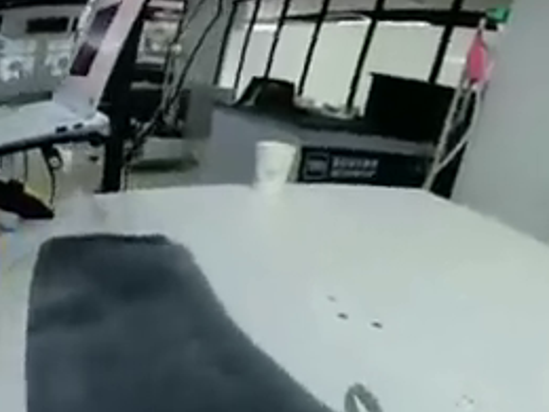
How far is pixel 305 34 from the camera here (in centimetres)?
535.7

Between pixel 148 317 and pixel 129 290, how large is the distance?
5.2 centimetres

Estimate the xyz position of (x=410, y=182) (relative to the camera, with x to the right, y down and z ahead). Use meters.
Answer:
(0.837, -0.155, 2.725)

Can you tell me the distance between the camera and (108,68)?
54.0 centimetres

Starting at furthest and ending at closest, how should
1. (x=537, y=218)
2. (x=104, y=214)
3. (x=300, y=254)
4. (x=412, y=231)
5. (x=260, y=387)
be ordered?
1. (x=537, y=218)
2. (x=412, y=231)
3. (x=104, y=214)
4. (x=300, y=254)
5. (x=260, y=387)

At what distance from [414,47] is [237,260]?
3.93m

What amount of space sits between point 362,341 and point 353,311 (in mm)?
53

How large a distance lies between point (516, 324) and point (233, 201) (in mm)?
474

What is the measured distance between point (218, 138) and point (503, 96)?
1.82m

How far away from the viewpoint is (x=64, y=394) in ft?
0.81

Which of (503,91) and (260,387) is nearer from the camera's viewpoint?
(260,387)

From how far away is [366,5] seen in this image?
14.719 ft

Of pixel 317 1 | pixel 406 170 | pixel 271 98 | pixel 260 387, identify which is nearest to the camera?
pixel 260 387

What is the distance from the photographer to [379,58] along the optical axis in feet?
14.03

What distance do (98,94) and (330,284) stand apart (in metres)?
0.39

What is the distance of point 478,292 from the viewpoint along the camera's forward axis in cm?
48.6

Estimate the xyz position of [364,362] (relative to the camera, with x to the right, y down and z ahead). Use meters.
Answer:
(0.068, 0.121, 0.326)

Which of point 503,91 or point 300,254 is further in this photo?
point 503,91

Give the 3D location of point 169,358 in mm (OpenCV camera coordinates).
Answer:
(-76, 96, 291)

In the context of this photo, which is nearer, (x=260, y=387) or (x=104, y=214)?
(x=260, y=387)

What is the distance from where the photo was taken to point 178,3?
6072mm

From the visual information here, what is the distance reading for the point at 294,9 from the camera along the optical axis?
18.365ft

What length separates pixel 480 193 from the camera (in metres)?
2.59
